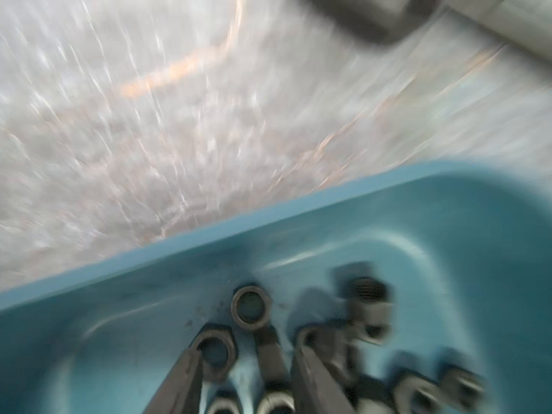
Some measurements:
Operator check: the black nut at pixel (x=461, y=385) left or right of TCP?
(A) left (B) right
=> B
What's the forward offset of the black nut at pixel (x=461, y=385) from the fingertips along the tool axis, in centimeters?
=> 1.3 centimeters
